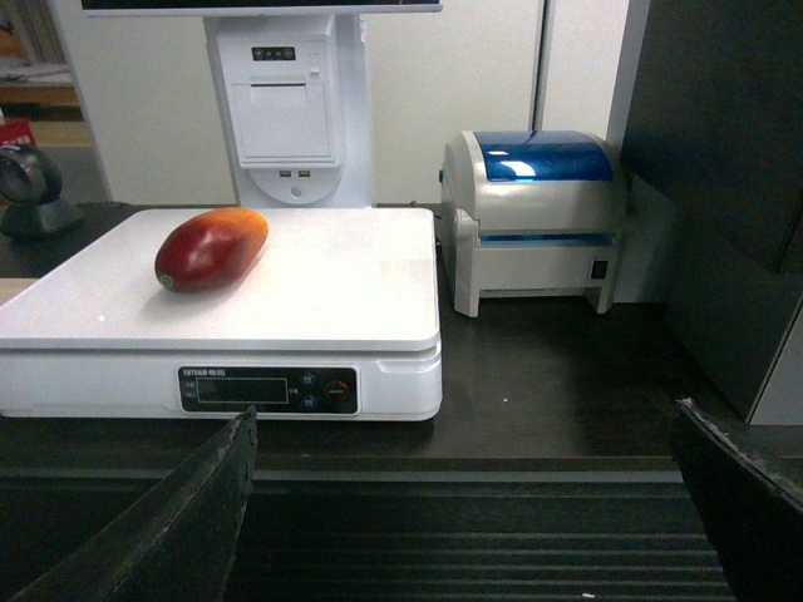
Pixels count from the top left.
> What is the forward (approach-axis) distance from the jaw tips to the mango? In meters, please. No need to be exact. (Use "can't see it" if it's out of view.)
Approximately 0.28 meters
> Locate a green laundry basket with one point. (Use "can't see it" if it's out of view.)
can't see it
